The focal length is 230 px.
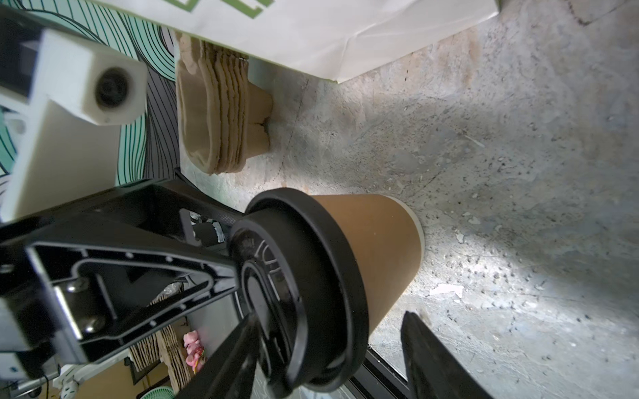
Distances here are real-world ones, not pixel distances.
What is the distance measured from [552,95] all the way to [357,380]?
0.246 metres

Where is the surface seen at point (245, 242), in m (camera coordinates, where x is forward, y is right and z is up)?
(0.111, -0.035, -0.019)

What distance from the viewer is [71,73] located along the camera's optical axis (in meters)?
0.101

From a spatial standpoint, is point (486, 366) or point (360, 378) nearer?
point (486, 366)

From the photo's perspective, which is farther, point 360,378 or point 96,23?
point 96,23

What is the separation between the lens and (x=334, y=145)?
0.654ft

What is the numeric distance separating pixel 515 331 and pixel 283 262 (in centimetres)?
13.4

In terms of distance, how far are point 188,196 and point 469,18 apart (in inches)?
7.38

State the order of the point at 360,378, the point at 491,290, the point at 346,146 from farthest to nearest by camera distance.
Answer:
1. the point at 360,378
2. the point at 346,146
3. the point at 491,290

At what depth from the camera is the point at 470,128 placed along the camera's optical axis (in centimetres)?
12.5

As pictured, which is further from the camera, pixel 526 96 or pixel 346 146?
pixel 346 146

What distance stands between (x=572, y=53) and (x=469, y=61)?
40mm

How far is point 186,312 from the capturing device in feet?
0.406

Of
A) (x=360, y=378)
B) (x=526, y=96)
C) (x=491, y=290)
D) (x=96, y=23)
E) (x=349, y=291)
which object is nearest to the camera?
(x=349, y=291)

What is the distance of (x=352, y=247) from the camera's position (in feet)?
0.315

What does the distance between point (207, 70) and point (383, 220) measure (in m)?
0.186

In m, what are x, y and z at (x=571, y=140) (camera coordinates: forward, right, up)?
(0.097, 0.113, 0.025)

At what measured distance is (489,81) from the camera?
0.115m

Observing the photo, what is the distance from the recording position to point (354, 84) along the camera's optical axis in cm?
17.7

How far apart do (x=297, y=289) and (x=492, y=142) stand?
12.1cm

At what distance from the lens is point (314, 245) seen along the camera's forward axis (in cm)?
9.2

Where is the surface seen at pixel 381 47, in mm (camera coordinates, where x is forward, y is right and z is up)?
(129, 36, 82)

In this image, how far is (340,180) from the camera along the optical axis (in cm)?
20.0
